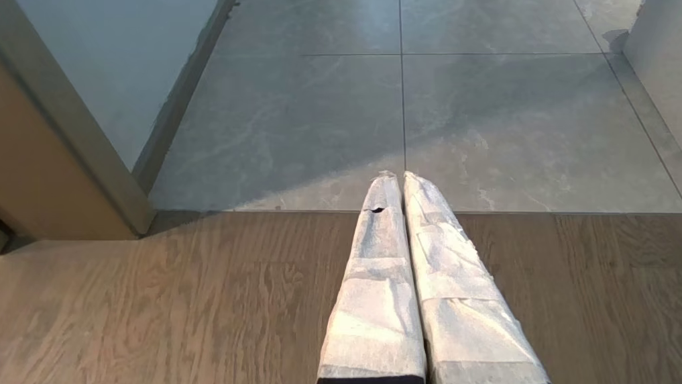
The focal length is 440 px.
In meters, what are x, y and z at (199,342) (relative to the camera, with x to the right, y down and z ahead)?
(-0.252, 0.269, 0.783)

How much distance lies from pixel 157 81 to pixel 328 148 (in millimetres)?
445

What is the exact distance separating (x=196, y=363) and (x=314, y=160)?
52.2cm

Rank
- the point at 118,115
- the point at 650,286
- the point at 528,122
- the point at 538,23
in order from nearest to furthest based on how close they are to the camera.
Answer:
the point at 650,286
the point at 118,115
the point at 528,122
the point at 538,23

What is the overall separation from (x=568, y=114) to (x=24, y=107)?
116.0cm

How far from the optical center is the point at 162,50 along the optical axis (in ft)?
3.706

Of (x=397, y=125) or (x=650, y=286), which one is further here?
(x=397, y=125)

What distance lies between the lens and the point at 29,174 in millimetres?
812

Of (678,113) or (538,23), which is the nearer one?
(678,113)

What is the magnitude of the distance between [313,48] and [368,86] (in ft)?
0.890

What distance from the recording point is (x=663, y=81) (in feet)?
3.565

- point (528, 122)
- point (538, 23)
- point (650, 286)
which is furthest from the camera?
point (538, 23)

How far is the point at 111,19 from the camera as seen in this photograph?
3.013ft

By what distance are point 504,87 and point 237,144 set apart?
742mm

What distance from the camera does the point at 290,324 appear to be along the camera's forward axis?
795 millimetres

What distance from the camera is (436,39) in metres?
1.396

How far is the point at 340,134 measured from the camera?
1129 millimetres

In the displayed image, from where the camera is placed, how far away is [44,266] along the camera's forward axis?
91.5 cm

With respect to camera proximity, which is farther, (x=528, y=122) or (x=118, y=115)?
(x=528, y=122)

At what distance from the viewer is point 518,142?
1072 mm

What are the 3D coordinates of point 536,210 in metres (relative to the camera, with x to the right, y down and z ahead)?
(0.421, 0.040, 0.930)

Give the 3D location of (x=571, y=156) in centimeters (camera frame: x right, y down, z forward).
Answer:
(55.1, -8.5, 102.9)

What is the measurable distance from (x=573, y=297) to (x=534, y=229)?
16.2cm
